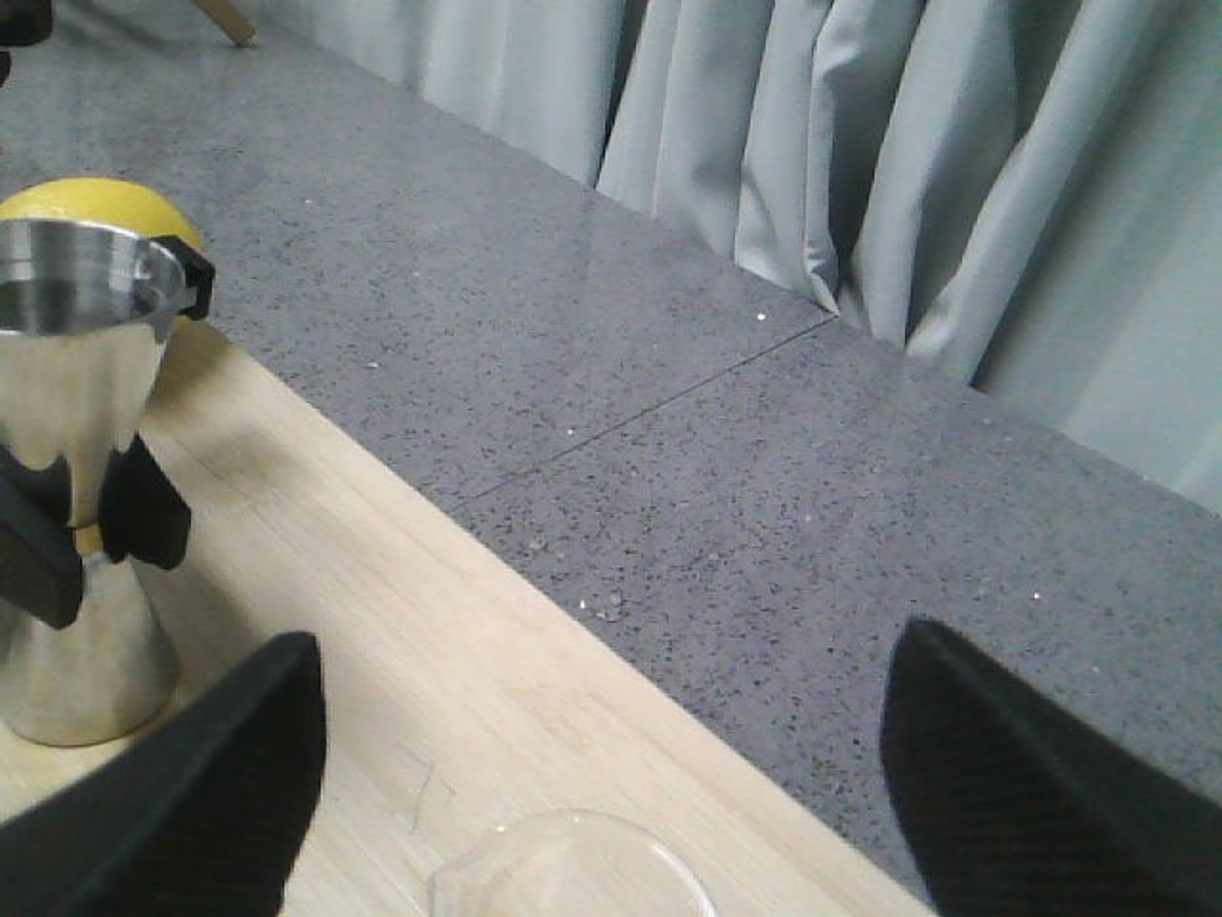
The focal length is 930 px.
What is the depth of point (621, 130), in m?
0.625
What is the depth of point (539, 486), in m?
0.371
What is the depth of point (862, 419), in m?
0.468
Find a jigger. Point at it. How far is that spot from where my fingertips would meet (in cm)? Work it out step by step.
Where the fingertips would meet: at (623, 692), depth ~ 11.7 cm
Jigger: at (96, 295), depth ~ 19.3 cm
Forward = object depth - fingertip depth = 19.3 - 11.7 = 7.6 cm
Right of the fingertips ~ -10.7 cm
Down from the fingertips ~ -6.1 cm
Straight-line distance = sqrt(forward**2 + right**2 + down**2) = sqrt(7.6**2 + (-10.7)**2 + (-6.1)**2) = 14.5 cm
